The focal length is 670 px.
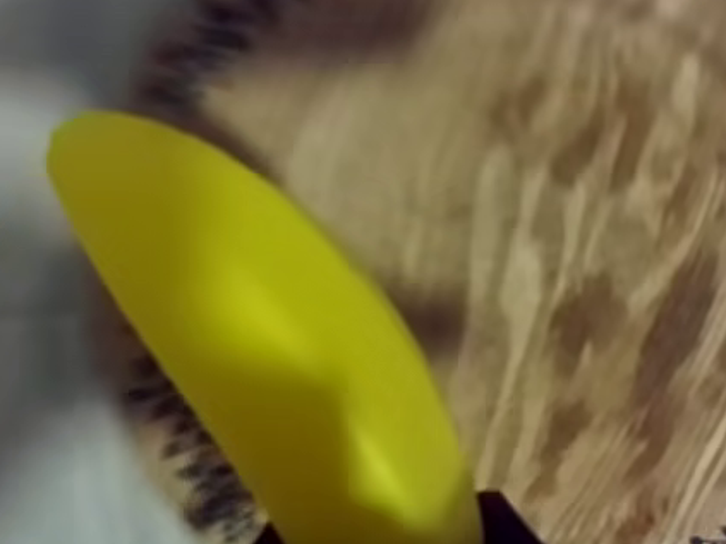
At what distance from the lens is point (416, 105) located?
0.232 meters

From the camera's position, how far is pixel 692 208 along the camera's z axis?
0.809ft

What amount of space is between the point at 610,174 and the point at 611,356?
7.7 centimetres

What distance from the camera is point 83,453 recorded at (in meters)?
0.268

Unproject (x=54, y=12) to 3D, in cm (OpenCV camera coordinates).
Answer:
(-11.7, -9.8, 21.8)

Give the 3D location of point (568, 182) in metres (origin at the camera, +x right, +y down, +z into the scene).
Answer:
(0.078, -0.034, 0.242)

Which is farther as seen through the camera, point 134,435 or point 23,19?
point 134,435

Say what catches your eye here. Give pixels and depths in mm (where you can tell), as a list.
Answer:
- banana [265,349]
- board [625,263]: 252 mm

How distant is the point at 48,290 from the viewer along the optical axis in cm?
24.7

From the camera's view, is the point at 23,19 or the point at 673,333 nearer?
the point at 23,19

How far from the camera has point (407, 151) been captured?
0.775ft

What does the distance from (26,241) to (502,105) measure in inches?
7.53

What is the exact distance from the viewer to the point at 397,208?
0.791ft

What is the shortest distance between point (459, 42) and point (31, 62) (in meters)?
0.161

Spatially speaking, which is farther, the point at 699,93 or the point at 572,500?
the point at 572,500

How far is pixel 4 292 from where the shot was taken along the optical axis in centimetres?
24.7

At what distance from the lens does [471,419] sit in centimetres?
26.6

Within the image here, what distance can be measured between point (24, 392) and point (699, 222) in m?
0.295
